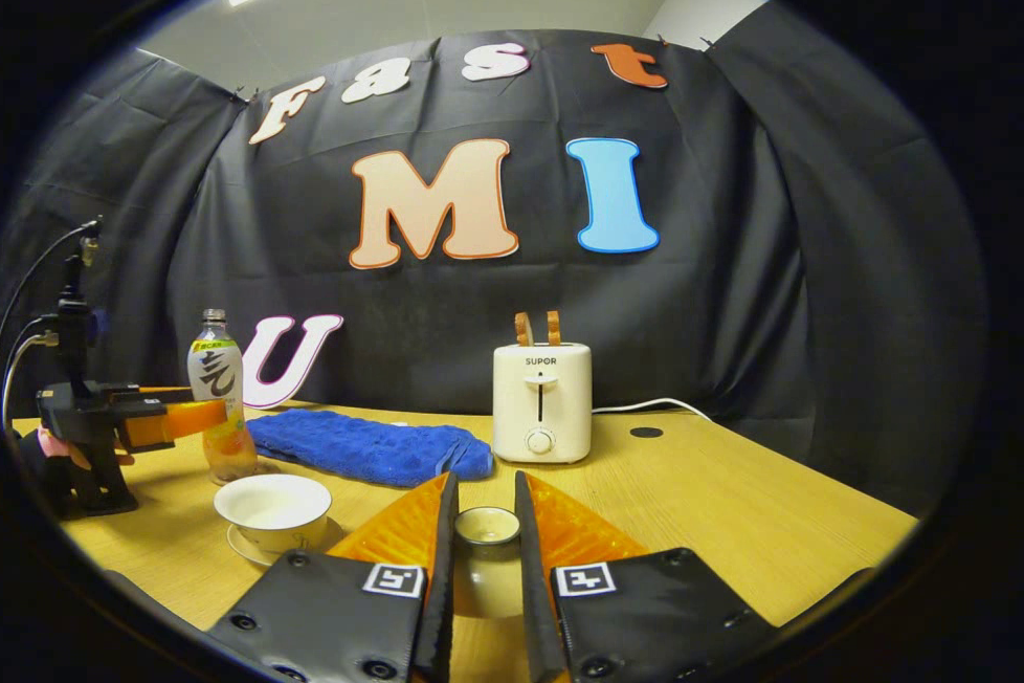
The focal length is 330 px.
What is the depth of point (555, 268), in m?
0.697
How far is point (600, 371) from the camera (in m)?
0.685
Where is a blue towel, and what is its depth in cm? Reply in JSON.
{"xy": [388, 455], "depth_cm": 37.9}
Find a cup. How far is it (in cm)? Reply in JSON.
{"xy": [486, 546], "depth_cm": 9.4}
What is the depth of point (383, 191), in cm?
71.2
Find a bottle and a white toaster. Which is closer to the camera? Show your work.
Bottle: pixel (217, 355), depth ≈ 27.4 cm
White toaster: pixel (542, 373), depth ≈ 41.1 cm
Compare the depths: 27.4 < 41.1
Closer to the camera: bottle
